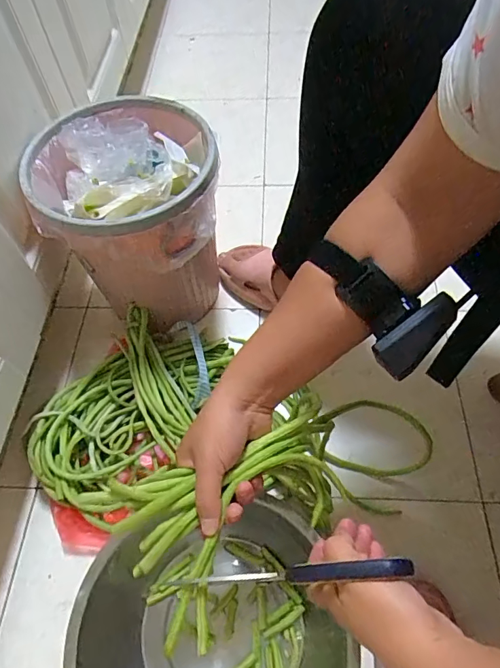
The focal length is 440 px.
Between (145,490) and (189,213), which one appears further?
(189,213)

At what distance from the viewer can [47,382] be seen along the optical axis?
28.10 inches

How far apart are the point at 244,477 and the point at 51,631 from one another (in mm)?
366

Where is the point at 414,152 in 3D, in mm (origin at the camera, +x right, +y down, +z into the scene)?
(113, -125, 301)

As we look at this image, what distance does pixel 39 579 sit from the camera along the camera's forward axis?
0.543 metres

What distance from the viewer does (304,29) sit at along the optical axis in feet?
4.613

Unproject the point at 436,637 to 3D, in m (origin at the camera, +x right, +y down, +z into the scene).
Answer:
(0.104, 0.170, 0.245)

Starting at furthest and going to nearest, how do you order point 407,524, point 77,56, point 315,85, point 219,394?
point 77,56 > point 407,524 > point 315,85 > point 219,394

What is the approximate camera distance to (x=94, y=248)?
1.625 ft

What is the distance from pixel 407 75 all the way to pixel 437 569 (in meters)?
0.573

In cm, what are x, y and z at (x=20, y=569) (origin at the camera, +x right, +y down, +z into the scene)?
(-28.8, 29.5, 54.8)

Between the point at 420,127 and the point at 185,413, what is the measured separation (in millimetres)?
454

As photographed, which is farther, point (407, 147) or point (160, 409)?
point (160, 409)

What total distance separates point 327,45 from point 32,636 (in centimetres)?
71.1

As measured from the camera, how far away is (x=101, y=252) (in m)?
0.502

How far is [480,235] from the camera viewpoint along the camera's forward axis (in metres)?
0.325

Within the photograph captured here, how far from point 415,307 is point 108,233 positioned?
1.078 feet

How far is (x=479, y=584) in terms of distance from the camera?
52.5cm

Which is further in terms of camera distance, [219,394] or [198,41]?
[198,41]

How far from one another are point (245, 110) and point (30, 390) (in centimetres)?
83.1

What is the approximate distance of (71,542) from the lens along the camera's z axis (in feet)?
1.831

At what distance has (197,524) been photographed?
350 mm

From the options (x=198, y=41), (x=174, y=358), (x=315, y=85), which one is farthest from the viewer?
(x=198, y=41)
